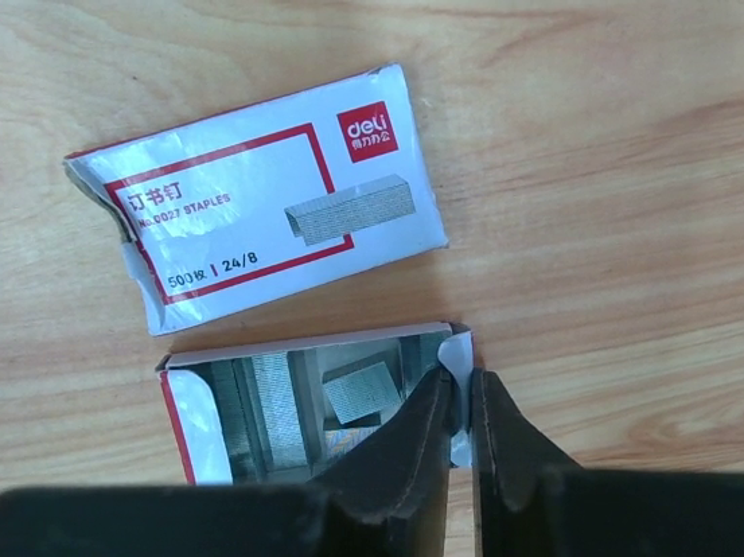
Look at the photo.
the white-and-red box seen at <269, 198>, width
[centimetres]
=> 3.8 centimetres
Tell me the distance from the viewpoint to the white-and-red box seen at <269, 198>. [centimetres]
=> 11.7 centimetres
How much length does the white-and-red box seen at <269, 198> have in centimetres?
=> 6.2 centimetres
